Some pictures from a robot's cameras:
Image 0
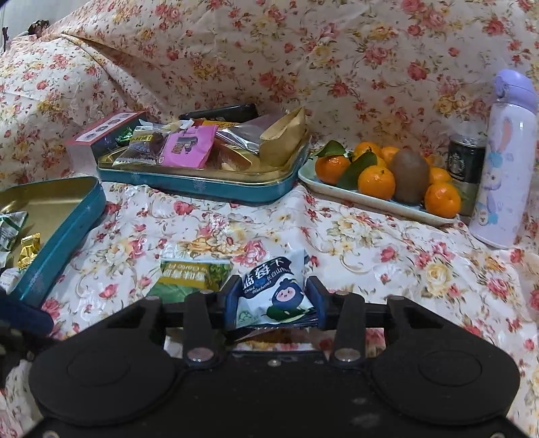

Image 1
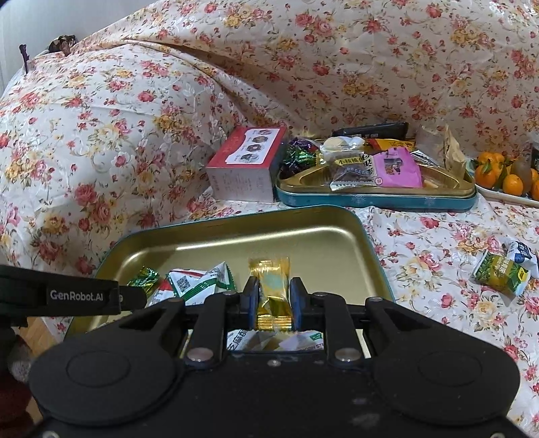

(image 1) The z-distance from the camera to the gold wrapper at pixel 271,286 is 12 cm.
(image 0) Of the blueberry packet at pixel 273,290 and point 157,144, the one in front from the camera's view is the blueberry packet at pixel 273,290.
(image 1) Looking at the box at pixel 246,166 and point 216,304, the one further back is the box at pixel 246,166.
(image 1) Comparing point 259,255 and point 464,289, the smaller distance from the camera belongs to point 464,289.
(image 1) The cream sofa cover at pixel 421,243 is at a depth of 25 cm.
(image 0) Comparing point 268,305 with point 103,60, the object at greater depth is point 103,60.
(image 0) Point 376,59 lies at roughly 25 cm from the camera.
